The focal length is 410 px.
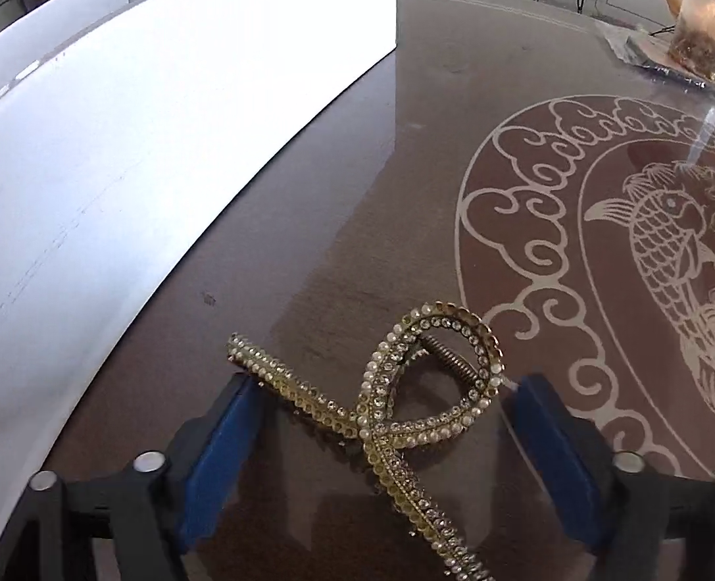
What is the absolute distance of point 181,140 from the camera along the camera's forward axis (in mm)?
131

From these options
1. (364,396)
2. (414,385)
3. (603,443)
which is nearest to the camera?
(603,443)

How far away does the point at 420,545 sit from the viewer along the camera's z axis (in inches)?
3.81

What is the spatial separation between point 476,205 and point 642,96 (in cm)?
20.4

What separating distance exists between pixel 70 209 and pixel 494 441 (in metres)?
0.146

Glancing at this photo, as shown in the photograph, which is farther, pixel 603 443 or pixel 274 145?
pixel 274 145

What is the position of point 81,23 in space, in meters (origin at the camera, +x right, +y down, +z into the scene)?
(-0.279, -0.256, 0.264)

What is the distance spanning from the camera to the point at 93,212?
10.7 centimetres

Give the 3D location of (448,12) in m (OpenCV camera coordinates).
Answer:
(0.081, -0.259, 0.308)

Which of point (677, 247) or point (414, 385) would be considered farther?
point (677, 247)

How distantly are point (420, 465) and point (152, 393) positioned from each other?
0.304 feet

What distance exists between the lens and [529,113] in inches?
8.01

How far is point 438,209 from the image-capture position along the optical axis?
16.4cm

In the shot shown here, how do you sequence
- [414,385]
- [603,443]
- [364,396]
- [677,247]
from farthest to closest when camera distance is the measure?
[677,247] → [414,385] → [364,396] → [603,443]

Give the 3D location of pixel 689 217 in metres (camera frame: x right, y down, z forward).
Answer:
(0.170, -0.036, 0.155)

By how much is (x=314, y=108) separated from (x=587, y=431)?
0.196m

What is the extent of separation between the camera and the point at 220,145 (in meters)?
0.151

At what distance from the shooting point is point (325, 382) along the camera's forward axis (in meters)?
0.126

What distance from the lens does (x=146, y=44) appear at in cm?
9.6

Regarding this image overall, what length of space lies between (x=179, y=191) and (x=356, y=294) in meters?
0.078

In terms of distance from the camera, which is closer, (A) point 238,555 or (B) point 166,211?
(A) point 238,555

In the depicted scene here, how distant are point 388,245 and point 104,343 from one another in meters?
0.116

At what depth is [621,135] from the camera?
19.2 centimetres
